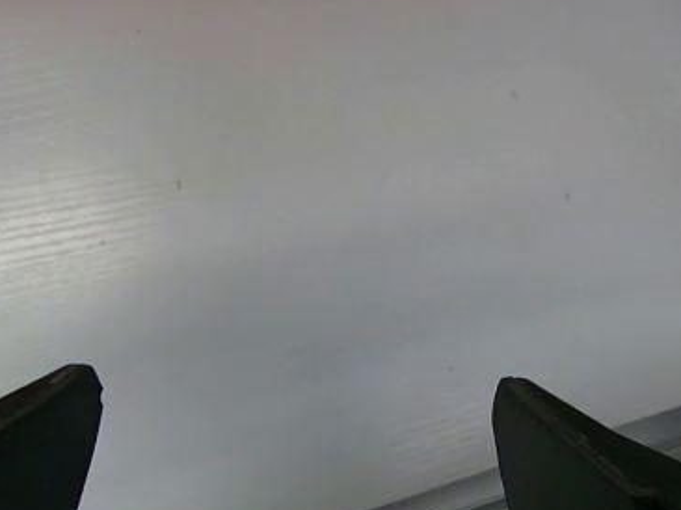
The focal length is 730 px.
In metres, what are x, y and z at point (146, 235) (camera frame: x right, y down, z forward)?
(-0.092, -0.009, 0.344)

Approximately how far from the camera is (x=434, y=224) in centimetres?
38.5

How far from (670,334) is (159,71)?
12.49 inches

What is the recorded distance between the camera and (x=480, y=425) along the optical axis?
1.284 ft

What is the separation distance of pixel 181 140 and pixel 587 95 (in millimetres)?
223

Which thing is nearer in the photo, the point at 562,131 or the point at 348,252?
the point at 348,252

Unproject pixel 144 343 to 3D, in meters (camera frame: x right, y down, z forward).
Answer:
(-0.093, 0.042, 0.343)

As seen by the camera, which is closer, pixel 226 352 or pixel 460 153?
pixel 226 352

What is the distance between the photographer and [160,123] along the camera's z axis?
0.347m

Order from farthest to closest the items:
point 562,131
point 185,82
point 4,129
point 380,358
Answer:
point 562,131 → point 380,358 → point 185,82 → point 4,129

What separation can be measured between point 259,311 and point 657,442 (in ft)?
0.824

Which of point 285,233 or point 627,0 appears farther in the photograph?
point 627,0

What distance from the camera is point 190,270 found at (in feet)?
1.148

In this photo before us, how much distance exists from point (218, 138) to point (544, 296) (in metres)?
0.194

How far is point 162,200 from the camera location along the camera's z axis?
0.347 m

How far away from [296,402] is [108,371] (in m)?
0.093

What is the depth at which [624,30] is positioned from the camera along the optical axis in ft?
1.376

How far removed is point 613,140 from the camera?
1.367 ft

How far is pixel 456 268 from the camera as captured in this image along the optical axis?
388mm

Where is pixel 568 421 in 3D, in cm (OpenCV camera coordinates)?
(3.5, 2.6, 11.2)

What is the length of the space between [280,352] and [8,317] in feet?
0.418

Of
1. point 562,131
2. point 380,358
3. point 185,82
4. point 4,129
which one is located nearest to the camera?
point 4,129

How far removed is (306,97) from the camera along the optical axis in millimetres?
367
